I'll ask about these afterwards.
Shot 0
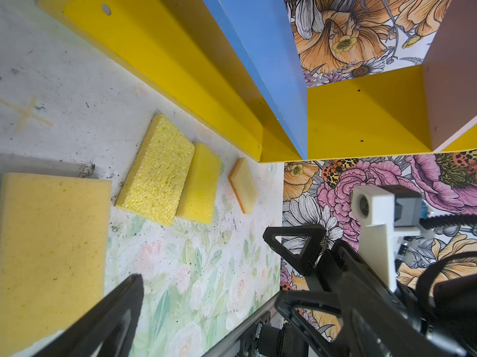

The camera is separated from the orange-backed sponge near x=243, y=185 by 468mm.
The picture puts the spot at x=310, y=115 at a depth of 550mm.
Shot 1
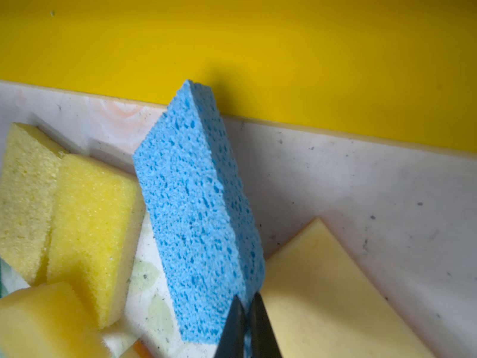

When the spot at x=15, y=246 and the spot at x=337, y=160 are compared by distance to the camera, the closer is the spot at x=337, y=160.
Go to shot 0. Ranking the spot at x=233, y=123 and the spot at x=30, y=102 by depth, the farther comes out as the spot at x=233, y=123.
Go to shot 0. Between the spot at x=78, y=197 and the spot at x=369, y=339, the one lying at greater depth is the spot at x=78, y=197.
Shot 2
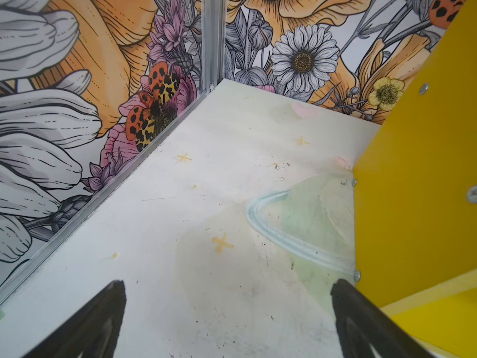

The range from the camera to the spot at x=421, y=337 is 194mm.
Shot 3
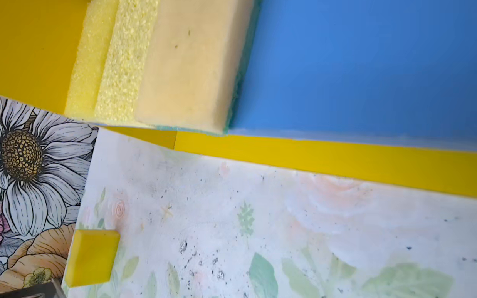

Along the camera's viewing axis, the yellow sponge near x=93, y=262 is 391mm out.
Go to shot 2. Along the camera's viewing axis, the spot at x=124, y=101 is 298mm out.
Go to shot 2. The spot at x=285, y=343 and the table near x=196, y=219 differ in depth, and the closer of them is the spot at x=285, y=343.
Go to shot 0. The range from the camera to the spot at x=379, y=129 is 465mm.
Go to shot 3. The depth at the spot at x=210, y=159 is 337mm.
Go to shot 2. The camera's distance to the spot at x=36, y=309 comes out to 182mm.
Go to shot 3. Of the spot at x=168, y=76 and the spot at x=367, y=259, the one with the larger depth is the spot at x=367, y=259.
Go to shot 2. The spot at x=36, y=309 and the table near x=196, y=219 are 158mm apart.
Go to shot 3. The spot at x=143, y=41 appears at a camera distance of 185mm.
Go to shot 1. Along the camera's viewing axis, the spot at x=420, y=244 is 100mm out.
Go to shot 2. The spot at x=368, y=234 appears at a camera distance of 230mm.
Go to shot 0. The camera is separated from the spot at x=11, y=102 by 155mm.
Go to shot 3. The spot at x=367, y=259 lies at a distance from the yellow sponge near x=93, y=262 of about 397mm.
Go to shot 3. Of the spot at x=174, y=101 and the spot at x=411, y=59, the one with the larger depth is the spot at x=174, y=101.
